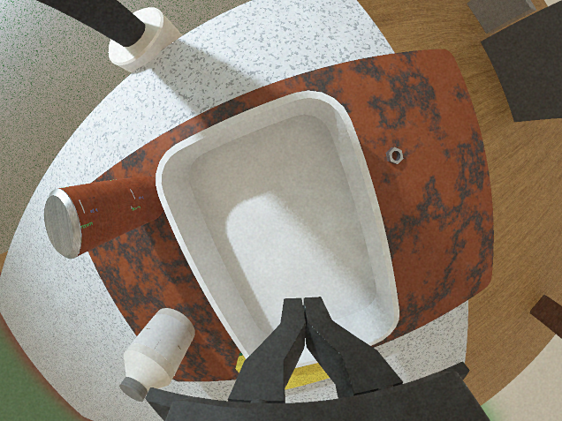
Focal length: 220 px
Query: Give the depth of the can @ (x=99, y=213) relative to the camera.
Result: Around 127 mm
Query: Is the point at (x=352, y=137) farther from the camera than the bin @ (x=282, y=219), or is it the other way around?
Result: The bin @ (x=282, y=219)
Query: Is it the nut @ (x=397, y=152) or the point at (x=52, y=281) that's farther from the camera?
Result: The point at (x=52, y=281)
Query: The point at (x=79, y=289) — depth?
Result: Around 277 mm
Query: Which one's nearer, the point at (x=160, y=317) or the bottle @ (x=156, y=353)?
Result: The bottle @ (x=156, y=353)
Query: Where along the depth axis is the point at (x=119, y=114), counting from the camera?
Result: Around 217 mm
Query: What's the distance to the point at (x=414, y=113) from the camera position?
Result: Around 206 mm
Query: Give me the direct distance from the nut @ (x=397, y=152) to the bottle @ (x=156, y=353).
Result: Around 343 mm
